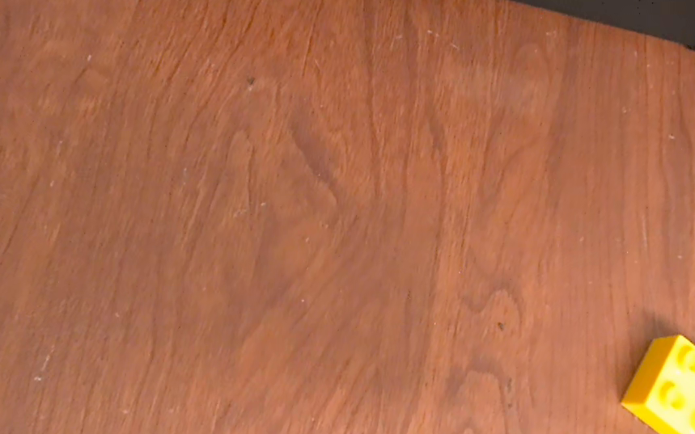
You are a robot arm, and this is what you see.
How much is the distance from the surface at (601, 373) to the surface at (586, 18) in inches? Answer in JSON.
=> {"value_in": 6.0}
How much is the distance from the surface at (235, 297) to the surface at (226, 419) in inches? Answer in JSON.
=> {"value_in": 1.7}
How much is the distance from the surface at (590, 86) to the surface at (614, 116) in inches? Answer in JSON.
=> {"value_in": 0.7}
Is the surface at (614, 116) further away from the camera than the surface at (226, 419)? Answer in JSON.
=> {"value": true}
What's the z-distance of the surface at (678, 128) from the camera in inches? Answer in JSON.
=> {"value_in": 9.5}
